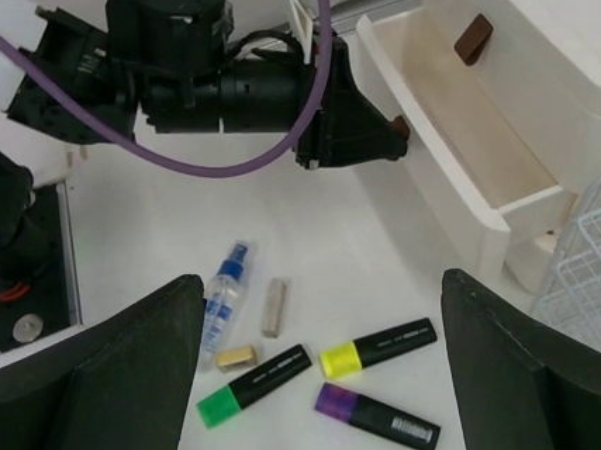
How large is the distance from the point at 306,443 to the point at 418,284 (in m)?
0.177

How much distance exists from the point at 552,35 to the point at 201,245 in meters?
0.398

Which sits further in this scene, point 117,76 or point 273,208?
point 273,208

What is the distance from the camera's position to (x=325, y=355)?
494 millimetres

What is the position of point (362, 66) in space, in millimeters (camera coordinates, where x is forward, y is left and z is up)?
(501, -57, 144)

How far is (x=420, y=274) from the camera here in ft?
1.754

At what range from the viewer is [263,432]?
1.575 feet

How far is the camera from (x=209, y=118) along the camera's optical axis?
1.324 feet

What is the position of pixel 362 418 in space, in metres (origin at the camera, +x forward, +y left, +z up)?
(0.458, -0.051, -0.159)

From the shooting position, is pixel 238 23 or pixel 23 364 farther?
pixel 238 23

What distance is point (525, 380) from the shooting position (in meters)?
0.080

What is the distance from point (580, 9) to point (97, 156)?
0.557m

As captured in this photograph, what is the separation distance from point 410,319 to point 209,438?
0.205 meters

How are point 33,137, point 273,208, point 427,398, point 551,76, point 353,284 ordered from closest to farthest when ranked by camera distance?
point 551,76
point 427,398
point 353,284
point 273,208
point 33,137

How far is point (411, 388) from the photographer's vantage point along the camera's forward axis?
477 mm

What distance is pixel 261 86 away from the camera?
1.289ft

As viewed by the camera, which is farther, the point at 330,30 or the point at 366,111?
the point at 366,111

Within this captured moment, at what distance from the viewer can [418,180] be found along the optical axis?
18.05 inches

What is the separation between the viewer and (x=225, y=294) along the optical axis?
548mm

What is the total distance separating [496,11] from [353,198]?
0.263m

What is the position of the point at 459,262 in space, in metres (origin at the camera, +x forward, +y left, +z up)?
(0.535, -0.156, -0.036)

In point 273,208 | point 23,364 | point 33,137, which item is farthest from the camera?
point 33,137

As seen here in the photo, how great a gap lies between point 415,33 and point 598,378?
1.672ft
